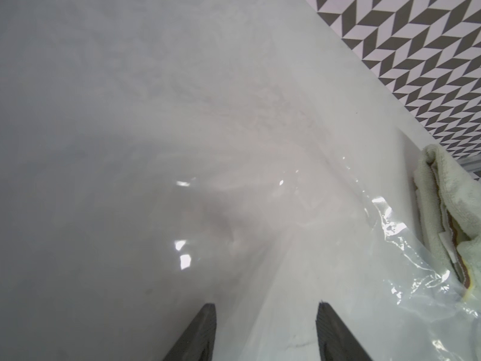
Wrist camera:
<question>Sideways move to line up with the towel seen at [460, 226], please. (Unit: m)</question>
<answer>right 0.263 meters</answer>
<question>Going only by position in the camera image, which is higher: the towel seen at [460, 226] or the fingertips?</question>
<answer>the towel seen at [460, 226]</answer>
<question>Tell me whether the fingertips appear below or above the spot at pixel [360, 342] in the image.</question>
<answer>above</answer>
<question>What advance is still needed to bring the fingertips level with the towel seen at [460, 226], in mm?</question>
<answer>about 137 millimeters</answer>
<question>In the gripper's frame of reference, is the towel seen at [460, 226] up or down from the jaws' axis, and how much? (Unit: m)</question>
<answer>down 0.065 meters</answer>
